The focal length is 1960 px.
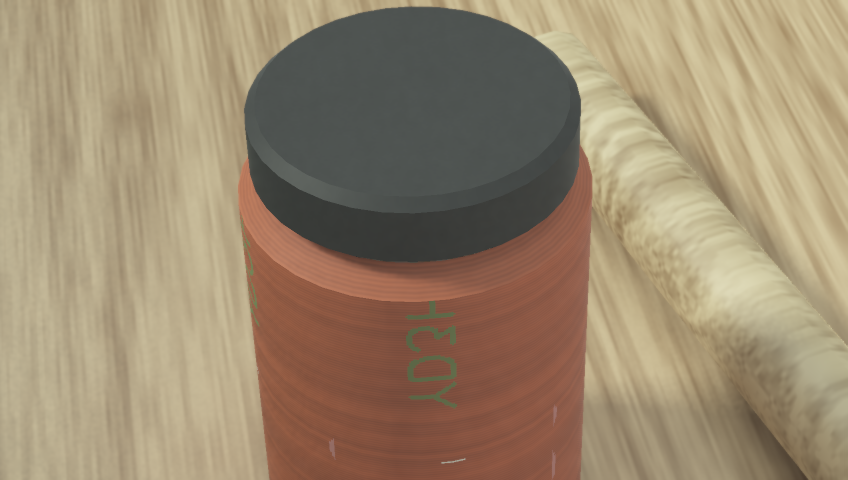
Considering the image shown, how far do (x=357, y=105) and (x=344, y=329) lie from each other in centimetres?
4.0

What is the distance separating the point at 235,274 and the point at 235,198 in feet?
0.097

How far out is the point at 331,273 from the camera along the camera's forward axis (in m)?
0.345

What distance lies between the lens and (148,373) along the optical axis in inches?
18.06

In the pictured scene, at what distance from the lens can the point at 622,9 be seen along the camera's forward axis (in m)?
0.567

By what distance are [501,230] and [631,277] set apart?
0.476 feet

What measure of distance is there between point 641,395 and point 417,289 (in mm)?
122

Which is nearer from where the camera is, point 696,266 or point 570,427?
point 570,427

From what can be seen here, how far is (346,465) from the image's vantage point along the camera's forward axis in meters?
0.374

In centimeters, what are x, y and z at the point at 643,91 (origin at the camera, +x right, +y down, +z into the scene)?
(6.0, -4.1, 53.7)

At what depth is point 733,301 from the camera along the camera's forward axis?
438 millimetres

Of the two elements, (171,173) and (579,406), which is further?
(171,173)

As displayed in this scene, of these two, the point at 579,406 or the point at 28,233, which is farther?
the point at 28,233

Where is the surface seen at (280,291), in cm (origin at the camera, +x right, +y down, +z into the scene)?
(-2.6, 0.9, 35.5)

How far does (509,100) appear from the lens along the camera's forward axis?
0.352 meters

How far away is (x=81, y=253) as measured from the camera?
0.491m

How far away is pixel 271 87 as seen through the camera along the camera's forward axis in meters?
0.357
